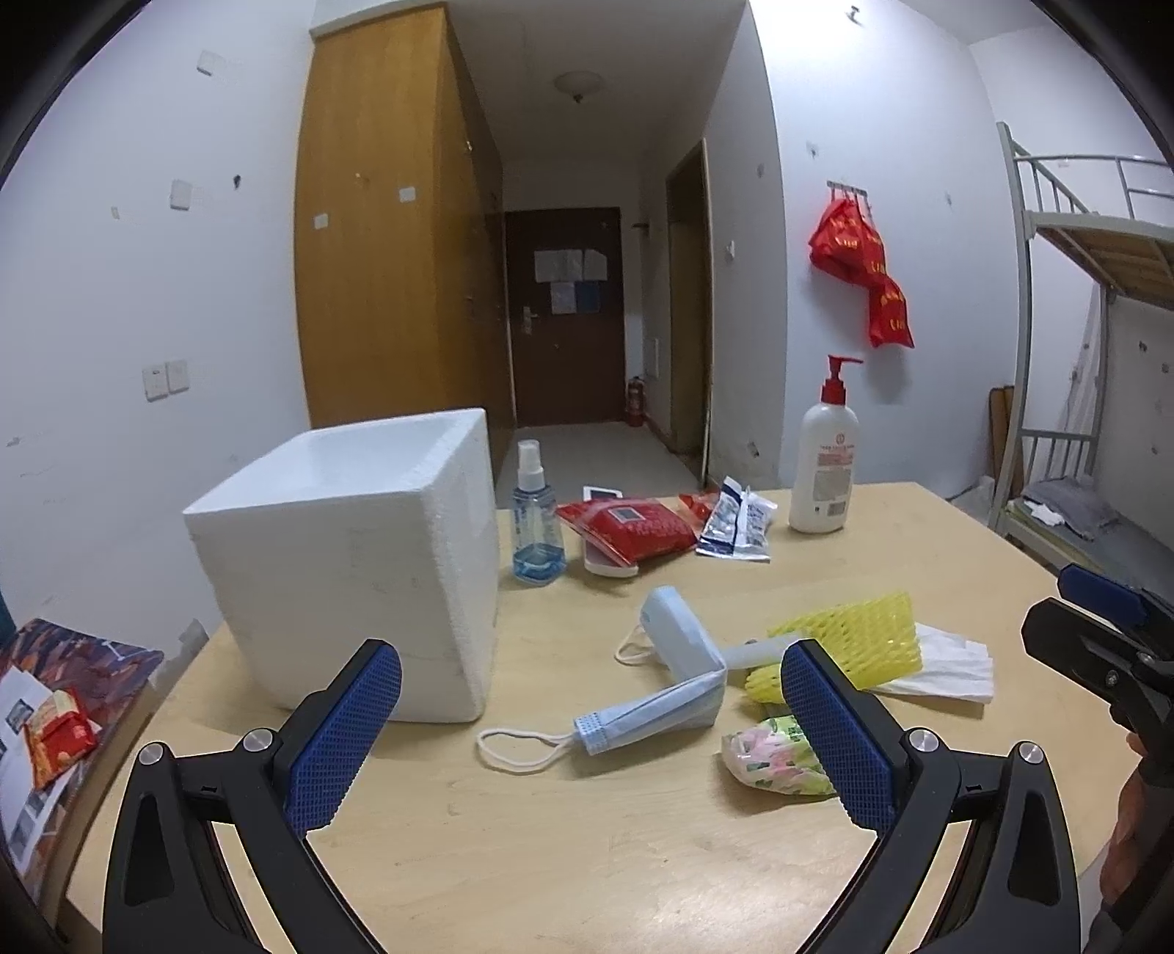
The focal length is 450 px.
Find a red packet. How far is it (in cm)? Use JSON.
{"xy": [631, 528], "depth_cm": 38.7}
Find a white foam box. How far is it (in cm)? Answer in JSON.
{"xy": [352, 558], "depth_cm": 20.5}
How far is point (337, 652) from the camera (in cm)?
23.0
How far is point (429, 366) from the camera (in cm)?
151.6
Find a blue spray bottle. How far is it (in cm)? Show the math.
Location: (536, 532)
Edges: (538, 443), (538, 586)
Size in pixels = 586 - 443 = 143 px
True size ≈ 13.1 cm
Depth = focal length · true size / size in pixels = 450 · 13.1 / 143 = 41.2 cm
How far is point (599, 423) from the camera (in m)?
4.185
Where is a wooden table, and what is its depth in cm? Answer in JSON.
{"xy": [587, 866], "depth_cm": 17.0}
